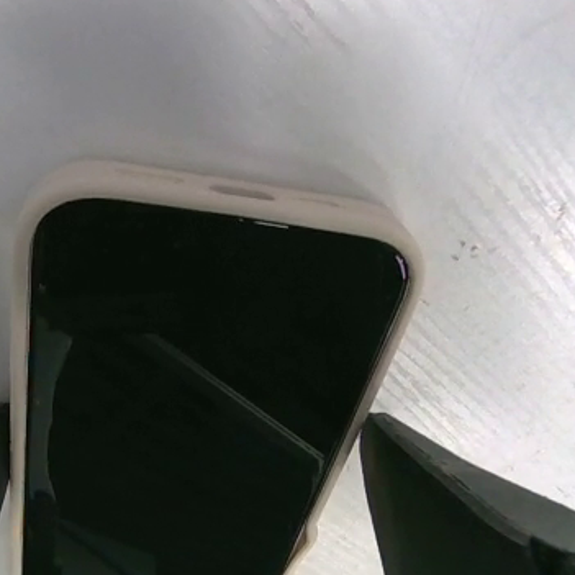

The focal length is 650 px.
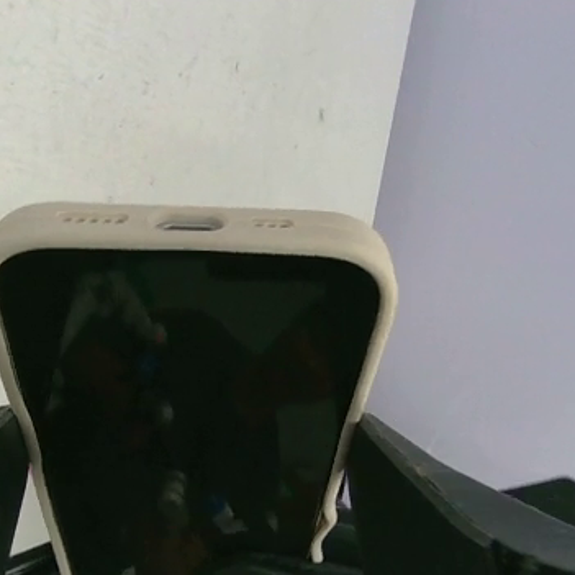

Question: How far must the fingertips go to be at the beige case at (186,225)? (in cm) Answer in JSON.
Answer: {"estimate_cm": 5.3}

